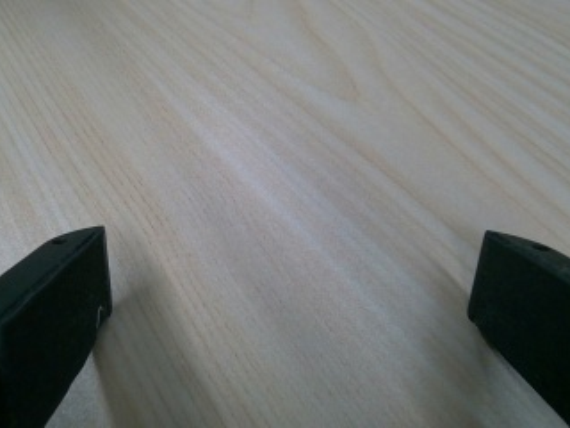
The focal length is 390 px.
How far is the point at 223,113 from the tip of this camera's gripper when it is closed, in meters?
0.046

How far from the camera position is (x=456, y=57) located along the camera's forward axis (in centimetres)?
14.6

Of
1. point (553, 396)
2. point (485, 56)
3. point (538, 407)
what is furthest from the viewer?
point (485, 56)

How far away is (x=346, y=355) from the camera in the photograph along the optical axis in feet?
0.311

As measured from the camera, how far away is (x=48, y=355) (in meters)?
0.056

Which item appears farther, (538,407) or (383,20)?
(383,20)

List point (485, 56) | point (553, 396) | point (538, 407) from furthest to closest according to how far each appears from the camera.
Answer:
point (485, 56), point (538, 407), point (553, 396)

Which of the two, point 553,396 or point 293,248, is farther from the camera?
point 293,248

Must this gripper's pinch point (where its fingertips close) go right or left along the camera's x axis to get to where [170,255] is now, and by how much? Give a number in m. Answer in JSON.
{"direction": "left", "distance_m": 0.030}

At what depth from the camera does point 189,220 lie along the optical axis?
4.25 inches

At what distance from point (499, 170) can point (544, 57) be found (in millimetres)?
57

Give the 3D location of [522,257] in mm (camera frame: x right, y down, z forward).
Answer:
(44, 8, 75)

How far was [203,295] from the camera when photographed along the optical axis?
0.099m

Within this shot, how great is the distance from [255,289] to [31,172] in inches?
3.05

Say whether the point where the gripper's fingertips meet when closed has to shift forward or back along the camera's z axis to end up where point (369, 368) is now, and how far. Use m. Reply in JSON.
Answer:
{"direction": "back", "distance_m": 0.019}

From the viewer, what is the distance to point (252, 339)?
0.095 m

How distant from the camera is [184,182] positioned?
0.113m

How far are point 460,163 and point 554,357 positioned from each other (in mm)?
67

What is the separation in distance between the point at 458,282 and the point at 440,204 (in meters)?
0.024

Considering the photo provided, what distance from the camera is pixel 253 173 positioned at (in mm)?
117

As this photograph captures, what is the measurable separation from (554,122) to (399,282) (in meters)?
0.081

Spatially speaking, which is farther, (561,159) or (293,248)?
(561,159)

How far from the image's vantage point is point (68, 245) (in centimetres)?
6.6

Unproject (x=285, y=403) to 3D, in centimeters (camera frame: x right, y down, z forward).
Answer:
(0.0, 4.3, 8.9)

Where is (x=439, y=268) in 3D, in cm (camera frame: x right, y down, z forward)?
(4.1, 1.5, 10.7)

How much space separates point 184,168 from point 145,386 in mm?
61

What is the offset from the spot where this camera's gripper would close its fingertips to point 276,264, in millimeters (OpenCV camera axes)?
(-1, 7, -9)
